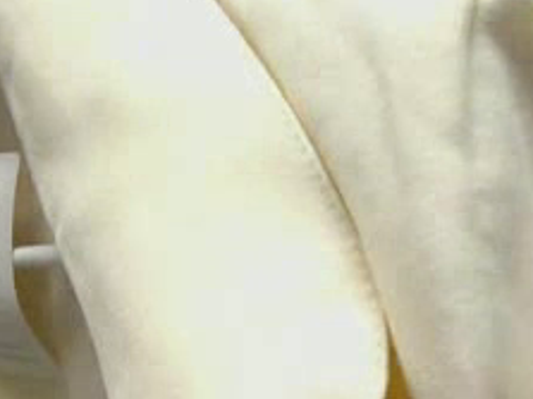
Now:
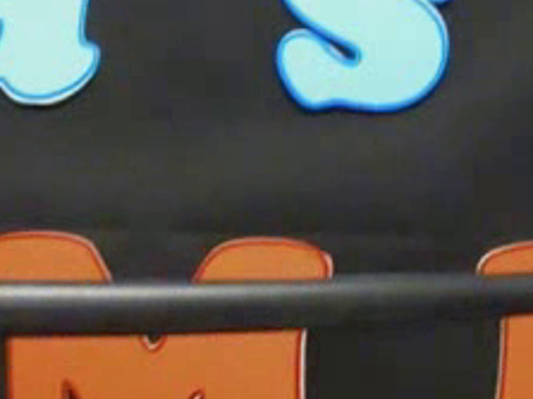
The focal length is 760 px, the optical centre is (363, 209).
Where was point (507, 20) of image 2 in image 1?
out of view
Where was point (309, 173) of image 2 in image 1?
out of view
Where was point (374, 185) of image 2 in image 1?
out of view
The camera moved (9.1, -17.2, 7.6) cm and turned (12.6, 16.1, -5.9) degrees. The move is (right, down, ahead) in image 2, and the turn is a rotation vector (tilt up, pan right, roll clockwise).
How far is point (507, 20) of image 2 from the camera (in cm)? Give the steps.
Same point in image 1: out of view, so can't triangulate
Estimated depth ~ 82.5 cm
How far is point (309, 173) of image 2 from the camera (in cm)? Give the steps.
Same point in image 1: out of view, so can't triangulate
Estimated depth ~ 76.9 cm
